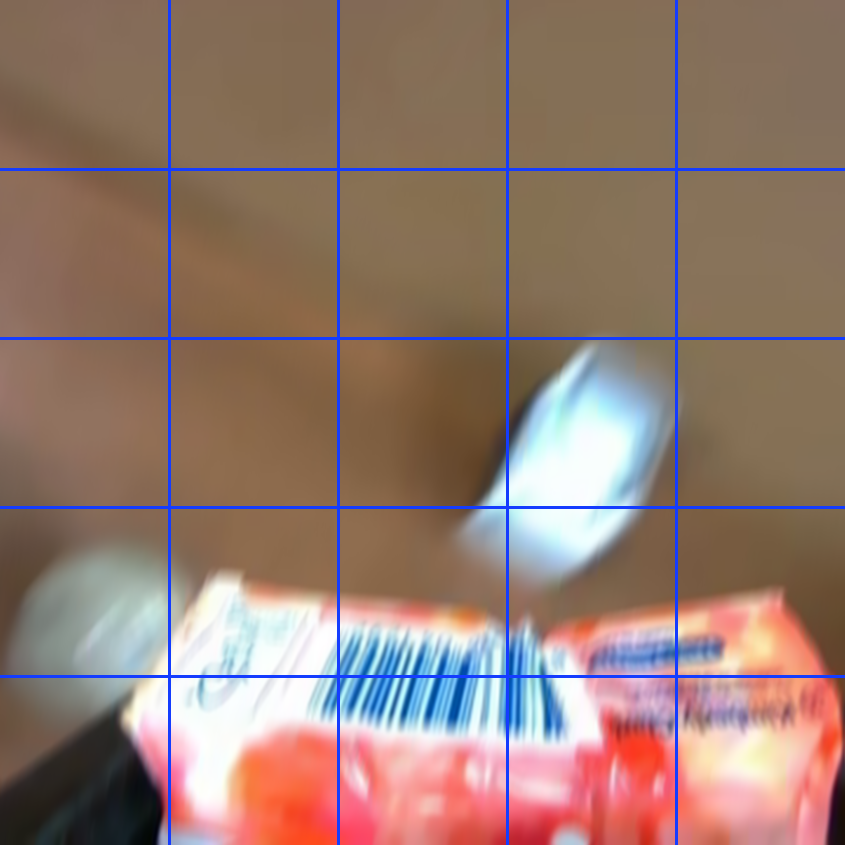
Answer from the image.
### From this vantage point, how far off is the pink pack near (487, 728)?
3 inches

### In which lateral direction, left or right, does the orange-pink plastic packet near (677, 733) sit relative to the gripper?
right

